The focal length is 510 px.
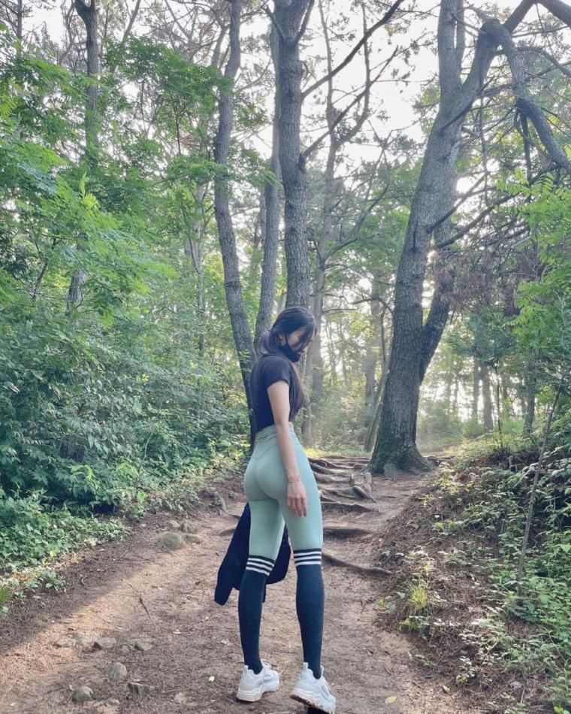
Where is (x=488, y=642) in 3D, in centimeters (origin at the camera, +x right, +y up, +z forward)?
(124, -174, 311)

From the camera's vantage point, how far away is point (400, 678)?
3.09 meters

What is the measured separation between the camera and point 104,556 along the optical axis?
4980mm

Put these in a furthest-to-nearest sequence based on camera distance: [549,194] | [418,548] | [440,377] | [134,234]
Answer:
[440,377], [134,234], [418,548], [549,194]

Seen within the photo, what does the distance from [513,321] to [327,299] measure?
24409mm

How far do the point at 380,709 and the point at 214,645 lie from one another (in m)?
1.22

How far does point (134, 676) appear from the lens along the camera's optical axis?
2959mm

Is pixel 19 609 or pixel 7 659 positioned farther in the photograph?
pixel 19 609

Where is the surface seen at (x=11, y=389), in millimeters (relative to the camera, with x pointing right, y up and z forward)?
(-2654, -317, 4949)

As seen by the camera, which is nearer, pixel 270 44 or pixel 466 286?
pixel 466 286

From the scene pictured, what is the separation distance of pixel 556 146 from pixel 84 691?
24.4 feet

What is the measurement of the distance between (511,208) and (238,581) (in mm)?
5414

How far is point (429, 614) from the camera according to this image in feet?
12.0

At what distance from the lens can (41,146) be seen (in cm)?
449

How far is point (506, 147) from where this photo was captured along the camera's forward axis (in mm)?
11297

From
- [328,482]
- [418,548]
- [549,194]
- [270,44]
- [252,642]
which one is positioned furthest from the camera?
[270,44]

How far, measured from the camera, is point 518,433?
6430mm

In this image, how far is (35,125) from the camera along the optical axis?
18.8 ft

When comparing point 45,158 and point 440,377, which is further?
point 440,377

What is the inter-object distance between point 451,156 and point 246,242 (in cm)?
1300

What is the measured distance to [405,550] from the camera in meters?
4.93

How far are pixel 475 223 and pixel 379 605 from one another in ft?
20.2

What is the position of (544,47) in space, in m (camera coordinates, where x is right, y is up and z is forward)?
(4.63, 5.53, 9.13)
